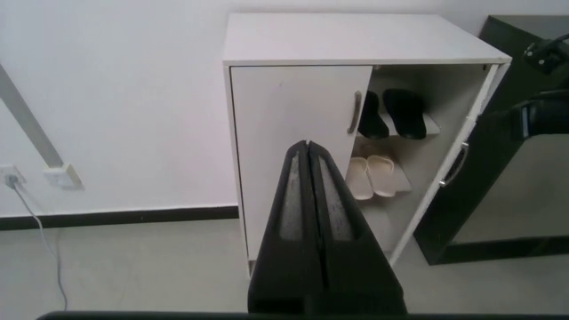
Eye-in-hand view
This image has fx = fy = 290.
What's the depth to the spot at (x=210, y=70)?
(A) 60.4 inches
(B) 6.8 inches
(C) 14.1 inches
(D) 29.2 inches
D
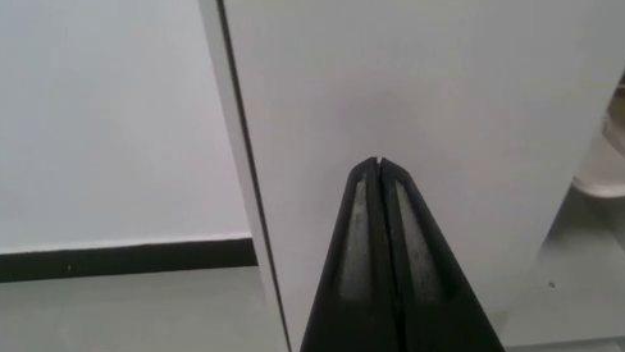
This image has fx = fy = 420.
What's the depth to the spot at (x=50, y=90)?
(A) 38.3 inches
(B) 11.9 inches
(C) 21.4 inches
C
